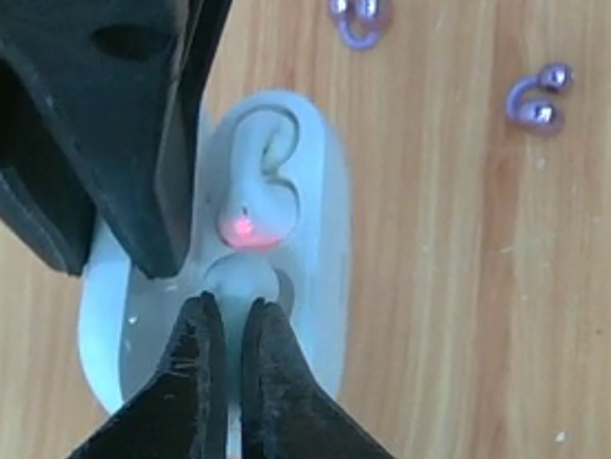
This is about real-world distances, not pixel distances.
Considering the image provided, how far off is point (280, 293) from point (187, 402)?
0.205 feet

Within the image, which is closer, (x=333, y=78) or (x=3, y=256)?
(x=333, y=78)

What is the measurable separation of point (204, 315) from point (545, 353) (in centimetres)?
26.1

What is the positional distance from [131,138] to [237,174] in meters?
0.058

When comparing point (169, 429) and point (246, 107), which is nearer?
point (169, 429)

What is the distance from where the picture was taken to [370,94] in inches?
16.43

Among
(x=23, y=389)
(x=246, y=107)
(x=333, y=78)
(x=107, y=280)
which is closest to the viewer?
(x=107, y=280)

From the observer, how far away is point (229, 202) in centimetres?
16.7

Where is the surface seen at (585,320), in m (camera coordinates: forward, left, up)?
(0.365, -0.104, -0.034)

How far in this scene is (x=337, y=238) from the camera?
17.5 cm

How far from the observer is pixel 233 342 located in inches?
5.26

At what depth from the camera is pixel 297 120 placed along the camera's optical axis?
17.3 centimetres

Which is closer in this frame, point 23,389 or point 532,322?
point 532,322

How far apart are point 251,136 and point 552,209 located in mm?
230

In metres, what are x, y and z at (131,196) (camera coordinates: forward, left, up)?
(0.125, 0.023, 0.004)

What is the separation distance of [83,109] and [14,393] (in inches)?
15.91

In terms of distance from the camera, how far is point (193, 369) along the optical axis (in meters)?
0.111

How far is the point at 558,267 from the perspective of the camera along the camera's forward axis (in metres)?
0.372

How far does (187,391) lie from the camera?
103 mm

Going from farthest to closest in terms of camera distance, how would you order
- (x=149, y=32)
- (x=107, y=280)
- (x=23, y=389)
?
1. (x=23, y=389)
2. (x=107, y=280)
3. (x=149, y=32)

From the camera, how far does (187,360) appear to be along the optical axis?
114 millimetres

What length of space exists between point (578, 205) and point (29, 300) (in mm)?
271

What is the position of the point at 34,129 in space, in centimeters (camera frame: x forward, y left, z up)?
(12.5, 3.6, 1.3)
